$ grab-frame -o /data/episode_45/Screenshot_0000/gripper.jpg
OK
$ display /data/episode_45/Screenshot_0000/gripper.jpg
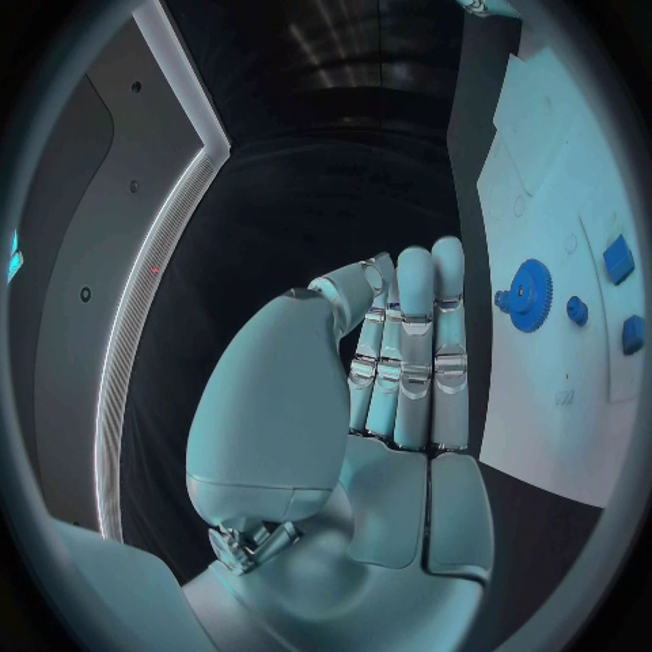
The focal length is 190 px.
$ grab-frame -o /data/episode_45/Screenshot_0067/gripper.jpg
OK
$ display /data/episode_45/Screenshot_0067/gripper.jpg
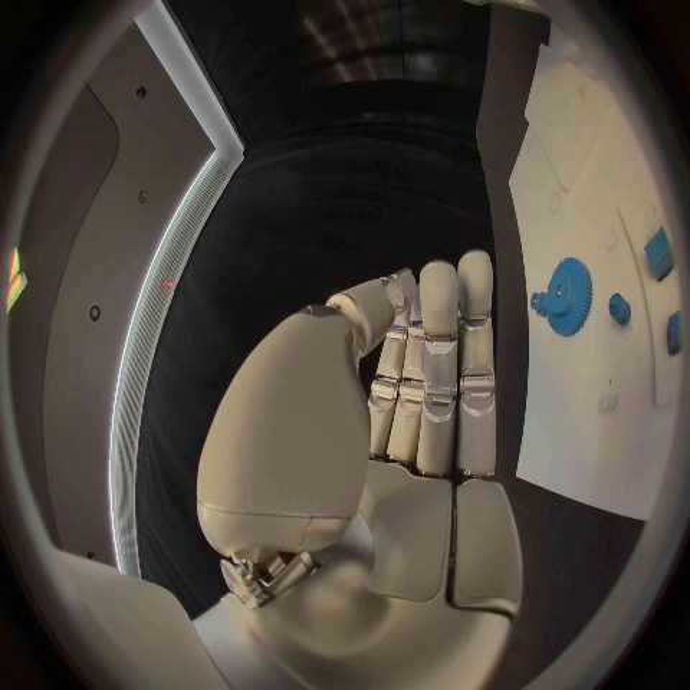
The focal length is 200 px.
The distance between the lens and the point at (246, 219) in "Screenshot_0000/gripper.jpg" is 35.6 inches.
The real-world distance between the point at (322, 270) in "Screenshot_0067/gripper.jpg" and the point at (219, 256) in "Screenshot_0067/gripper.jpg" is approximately 27.3 inches.
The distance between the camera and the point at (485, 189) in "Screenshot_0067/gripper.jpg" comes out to 26.7 inches.
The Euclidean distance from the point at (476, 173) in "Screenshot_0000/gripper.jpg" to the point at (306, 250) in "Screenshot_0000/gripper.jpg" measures 25.3 inches.
